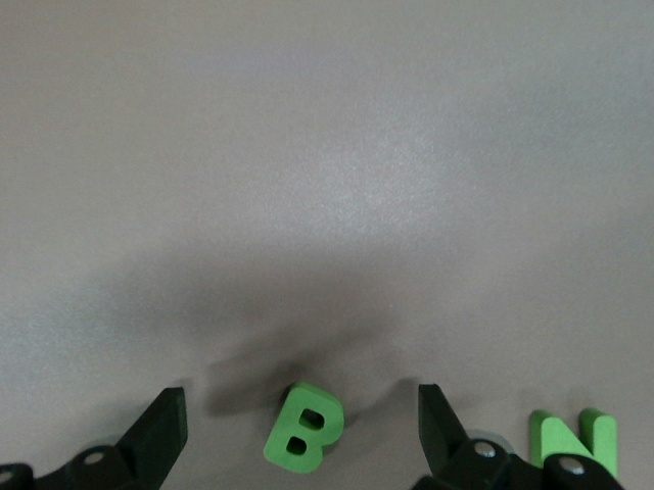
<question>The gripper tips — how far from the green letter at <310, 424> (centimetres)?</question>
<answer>about 1.4 centimetres</answer>
